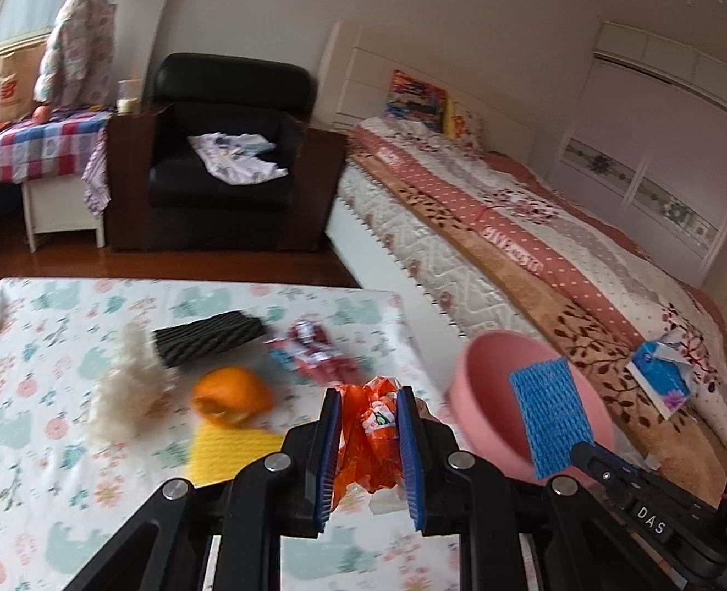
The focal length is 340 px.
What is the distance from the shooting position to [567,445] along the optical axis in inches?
7.66

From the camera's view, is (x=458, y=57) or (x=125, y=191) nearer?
(x=125, y=191)

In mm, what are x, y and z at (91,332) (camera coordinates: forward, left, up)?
(250, 266, -32)

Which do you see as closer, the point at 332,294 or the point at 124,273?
the point at 332,294

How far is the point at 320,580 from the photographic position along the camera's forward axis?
0.520 feet

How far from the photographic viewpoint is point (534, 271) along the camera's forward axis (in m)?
0.668

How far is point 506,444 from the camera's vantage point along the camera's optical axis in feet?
0.813

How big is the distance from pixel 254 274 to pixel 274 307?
3.053ft

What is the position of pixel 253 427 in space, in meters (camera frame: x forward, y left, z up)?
(0.244, 0.088, -0.104)

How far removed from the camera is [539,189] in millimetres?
1751

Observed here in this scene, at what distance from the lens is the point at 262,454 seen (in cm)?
21.5

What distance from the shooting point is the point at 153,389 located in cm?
21.3

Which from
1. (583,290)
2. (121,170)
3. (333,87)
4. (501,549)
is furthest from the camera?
(333,87)

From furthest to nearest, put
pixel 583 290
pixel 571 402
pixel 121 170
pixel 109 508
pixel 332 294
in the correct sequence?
1. pixel 121 170
2. pixel 583 290
3. pixel 332 294
4. pixel 571 402
5. pixel 109 508

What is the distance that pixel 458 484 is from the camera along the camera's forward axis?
70 mm

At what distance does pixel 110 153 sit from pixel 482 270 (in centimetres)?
122.4

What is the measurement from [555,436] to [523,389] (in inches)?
1.79

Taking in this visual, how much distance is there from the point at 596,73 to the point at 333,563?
3704mm

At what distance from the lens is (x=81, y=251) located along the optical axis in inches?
40.01

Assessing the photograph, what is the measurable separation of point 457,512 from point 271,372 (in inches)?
10.13

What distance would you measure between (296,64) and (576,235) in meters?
1.631

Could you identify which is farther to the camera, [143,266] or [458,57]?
[458,57]

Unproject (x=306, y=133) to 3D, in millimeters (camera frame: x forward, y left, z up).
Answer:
(1134, 212, 596)
